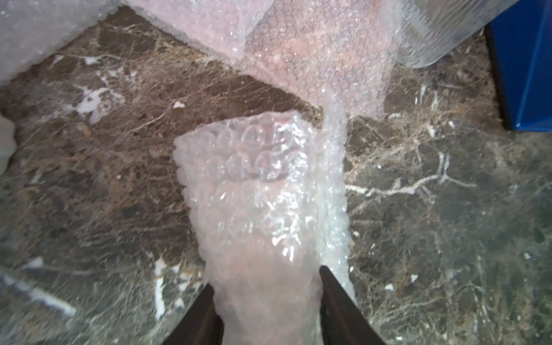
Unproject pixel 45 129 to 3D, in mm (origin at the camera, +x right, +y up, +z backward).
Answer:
(-166, 26, -142)

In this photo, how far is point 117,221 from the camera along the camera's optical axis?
0.467 feet

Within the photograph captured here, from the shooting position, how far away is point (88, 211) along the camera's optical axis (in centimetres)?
14.0

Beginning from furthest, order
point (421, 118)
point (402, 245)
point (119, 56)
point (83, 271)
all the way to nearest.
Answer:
1. point (421, 118)
2. point (402, 245)
3. point (119, 56)
4. point (83, 271)

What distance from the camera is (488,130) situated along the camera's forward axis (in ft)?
0.71

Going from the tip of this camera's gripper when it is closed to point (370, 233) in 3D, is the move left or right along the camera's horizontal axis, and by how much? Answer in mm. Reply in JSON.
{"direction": "right", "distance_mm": 90}

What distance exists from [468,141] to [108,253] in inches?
13.78

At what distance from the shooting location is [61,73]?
148mm

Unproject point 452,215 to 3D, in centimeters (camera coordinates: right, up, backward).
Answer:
(18.2, -4.5, -19.3)

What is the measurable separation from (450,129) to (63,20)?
14.37 inches

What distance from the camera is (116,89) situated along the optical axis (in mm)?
154

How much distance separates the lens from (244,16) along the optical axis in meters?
0.17

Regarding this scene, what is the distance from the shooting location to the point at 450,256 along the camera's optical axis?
187mm

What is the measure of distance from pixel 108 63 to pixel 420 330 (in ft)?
1.12

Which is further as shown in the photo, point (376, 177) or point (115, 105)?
point (376, 177)

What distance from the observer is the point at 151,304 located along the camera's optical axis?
0.14 metres

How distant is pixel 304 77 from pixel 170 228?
16.6 centimetres

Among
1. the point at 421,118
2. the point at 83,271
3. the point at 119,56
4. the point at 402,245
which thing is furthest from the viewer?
the point at 421,118

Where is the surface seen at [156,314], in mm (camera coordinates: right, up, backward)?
(-82, -99, -139)

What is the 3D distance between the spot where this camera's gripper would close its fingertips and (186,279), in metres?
0.09

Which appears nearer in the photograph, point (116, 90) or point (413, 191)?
point (116, 90)

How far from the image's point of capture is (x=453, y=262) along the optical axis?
187 mm

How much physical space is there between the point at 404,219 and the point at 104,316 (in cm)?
25.2

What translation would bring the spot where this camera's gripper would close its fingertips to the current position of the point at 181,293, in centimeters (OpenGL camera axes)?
(-6.7, -3.7, -4.8)

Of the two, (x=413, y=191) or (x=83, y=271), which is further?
(x=413, y=191)

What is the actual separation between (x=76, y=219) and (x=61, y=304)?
53 mm

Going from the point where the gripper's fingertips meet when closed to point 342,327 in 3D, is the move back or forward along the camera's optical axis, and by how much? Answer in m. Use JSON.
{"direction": "back", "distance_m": 0.032}
